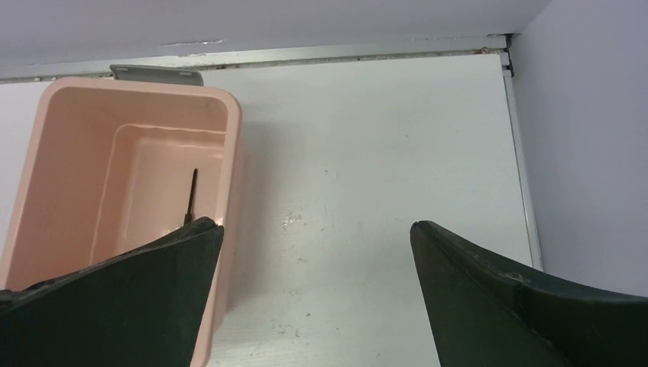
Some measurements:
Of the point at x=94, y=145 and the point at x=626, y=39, the point at x=626, y=39 is higher.
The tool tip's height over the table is 12.5 inches.
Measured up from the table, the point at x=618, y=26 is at 5.8 inches.
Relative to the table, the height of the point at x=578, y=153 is 2.4 inches.
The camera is 18.4 inches above the table.
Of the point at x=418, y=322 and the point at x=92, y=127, the point at x=418, y=322 is lower.
